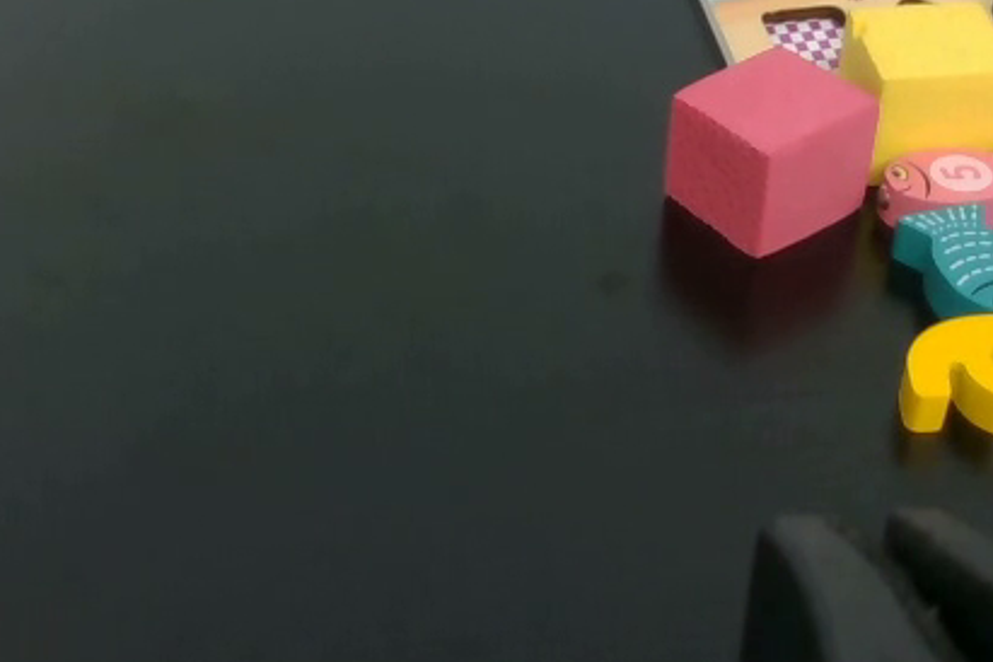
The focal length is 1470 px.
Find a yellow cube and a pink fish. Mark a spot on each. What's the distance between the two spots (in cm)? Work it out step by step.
Yellow cube: at (936, 64), depth ≈ 39.6 cm
Pink fish: at (931, 179), depth ≈ 39.6 cm
Offset in the image plane ≈ 3.1 cm
Depth offset = 39.6 − 39.6 = 0.0 cm
Straight-line distance = √(offset in the image plane² + depth offset²) = √(3.1² + 0.0²) = 3.1 cm
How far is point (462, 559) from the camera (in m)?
0.324
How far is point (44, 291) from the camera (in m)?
0.407
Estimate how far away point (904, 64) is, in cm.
39.8
